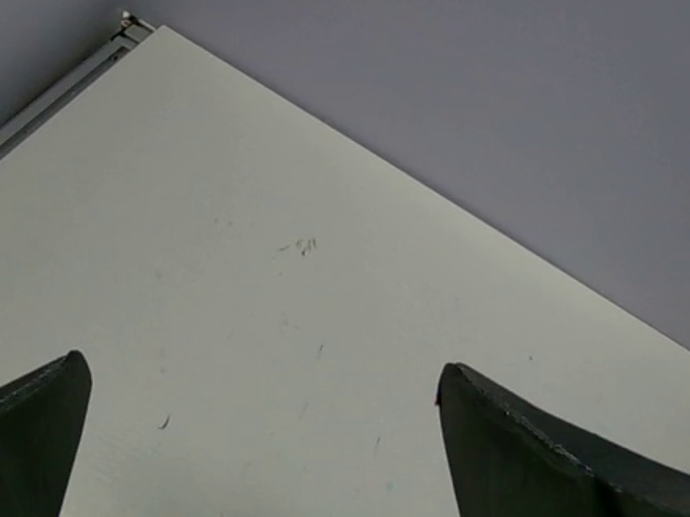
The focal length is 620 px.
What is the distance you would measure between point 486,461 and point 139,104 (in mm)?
539

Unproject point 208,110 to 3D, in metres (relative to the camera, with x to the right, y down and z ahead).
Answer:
(-0.136, -0.145, 0.608)

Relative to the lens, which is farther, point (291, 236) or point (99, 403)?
point (291, 236)

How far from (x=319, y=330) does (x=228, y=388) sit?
0.329 ft

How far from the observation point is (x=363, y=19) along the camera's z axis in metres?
0.598

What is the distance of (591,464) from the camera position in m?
0.087

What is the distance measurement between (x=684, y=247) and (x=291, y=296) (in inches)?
16.20

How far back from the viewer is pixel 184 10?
0.647m

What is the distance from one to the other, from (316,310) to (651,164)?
34.7 cm

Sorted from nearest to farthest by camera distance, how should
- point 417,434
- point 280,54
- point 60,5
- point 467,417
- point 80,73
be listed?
point 467,417 → point 417,434 → point 60,5 → point 80,73 → point 280,54

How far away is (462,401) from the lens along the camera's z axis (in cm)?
13.2

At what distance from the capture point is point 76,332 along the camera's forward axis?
0.417 m

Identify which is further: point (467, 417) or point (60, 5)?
point (60, 5)

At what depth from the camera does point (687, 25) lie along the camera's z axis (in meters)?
0.526

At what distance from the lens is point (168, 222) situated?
50.9cm

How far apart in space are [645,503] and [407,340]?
1.583ft

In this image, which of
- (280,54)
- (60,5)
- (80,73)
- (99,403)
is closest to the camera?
(99,403)

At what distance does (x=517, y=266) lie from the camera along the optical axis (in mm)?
680

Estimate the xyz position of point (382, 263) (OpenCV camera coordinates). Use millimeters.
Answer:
(35, 5, 591)

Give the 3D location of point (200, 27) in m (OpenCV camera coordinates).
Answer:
(-0.154, -0.244, 0.655)

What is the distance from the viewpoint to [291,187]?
597mm

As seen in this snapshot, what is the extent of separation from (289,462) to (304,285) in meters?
0.159

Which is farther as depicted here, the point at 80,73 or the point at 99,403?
the point at 80,73
